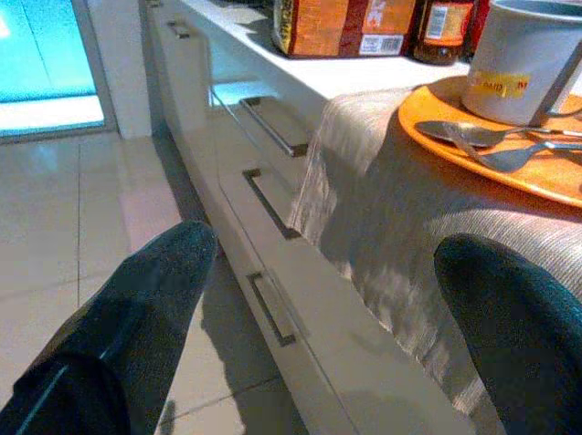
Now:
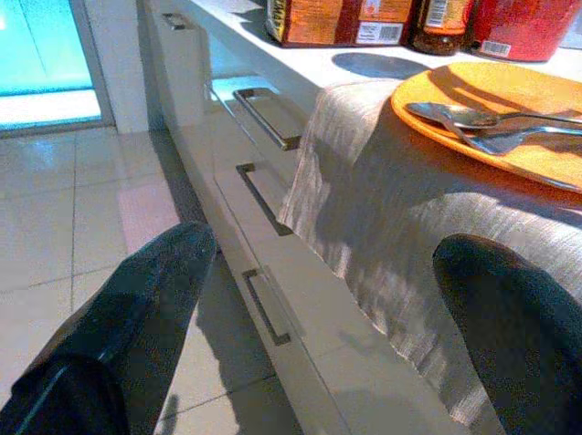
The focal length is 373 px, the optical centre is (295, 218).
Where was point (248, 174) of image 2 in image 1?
[253, 179]
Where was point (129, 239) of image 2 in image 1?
[133, 242]
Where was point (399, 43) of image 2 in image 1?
[400, 53]
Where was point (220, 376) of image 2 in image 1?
[225, 376]
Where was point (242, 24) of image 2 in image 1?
[248, 35]
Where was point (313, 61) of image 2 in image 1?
[319, 72]
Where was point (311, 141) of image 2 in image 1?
[318, 150]
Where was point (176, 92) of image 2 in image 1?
[180, 98]
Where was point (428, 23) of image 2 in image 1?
[428, 35]
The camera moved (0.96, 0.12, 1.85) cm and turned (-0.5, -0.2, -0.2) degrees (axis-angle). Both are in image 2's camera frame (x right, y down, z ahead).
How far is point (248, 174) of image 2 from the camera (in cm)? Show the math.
Match in image 1: (253, 179)
Lens distortion: small
With the camera's turn undone = (253, 179) rotated by (0.5, 0.2, 0.2) degrees = (254, 176)
Shift in x = 254 − 248 = 6 px, too small to triangulate
Estimated depth ≈ 61.6 cm
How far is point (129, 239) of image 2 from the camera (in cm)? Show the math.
Match in image 1: (133, 242)
Lens distortion: small
With the camera's turn undone = (133, 242) rotated by (0.5, 0.2, 0.2) degrees = (135, 238)
Shift in x = 135 − 129 = 6 px, too small to triangulate
Estimated depth ≈ 114.3 cm
